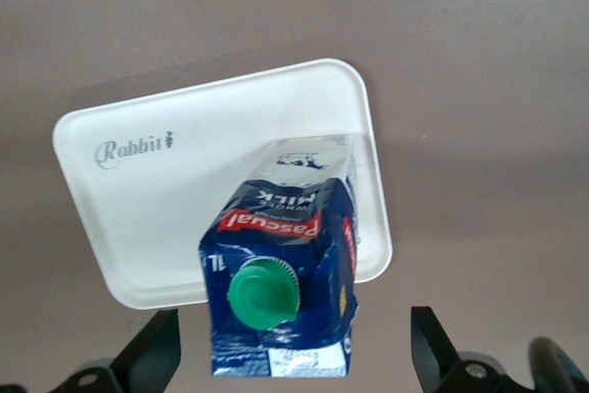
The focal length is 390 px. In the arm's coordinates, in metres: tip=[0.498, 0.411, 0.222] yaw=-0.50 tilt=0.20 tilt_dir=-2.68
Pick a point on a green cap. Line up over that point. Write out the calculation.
Green cap: pixel (263, 290)
Going straight down, the gripper lands at: (301, 292)
Offset right in the image ~ -0.017 m
Offset up in the image ~ 0.001 m
Image right, in the arm's axes = (cos(yaw), sin(yaw)) = (cos(-0.50), sin(-0.50)) = (0.878, -0.479)
Image up, in the arm's axes = (-sin(yaw), cos(yaw)) = (0.479, 0.878)
Move = offset right * image right + offset up * image up = -0.017 * (0.878, -0.479) + 0.001 * (0.479, 0.878) = (-0.014, 0.009) m
Goal = tip + move = (0.498, 0.411) + (-0.014, 0.009) = (0.484, 0.420) m
Distance to move = sqrt((-0.014)**2 + 0.009**2) = 0.017 m
Lined up already (within 0.02 m)? 0.017 < 0.02, so yes
